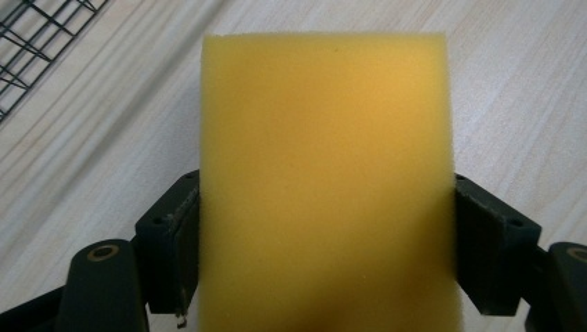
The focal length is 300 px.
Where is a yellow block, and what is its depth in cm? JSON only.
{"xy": [327, 238], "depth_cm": 7.5}
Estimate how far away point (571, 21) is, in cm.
12.5
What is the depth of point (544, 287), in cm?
6.1
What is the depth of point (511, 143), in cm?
12.1
